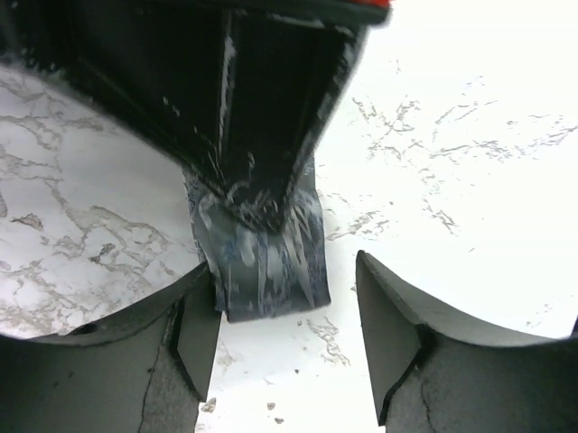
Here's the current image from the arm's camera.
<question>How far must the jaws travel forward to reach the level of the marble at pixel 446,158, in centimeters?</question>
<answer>4.5 centimeters</answer>
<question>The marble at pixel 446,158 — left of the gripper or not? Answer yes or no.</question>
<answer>No</answer>
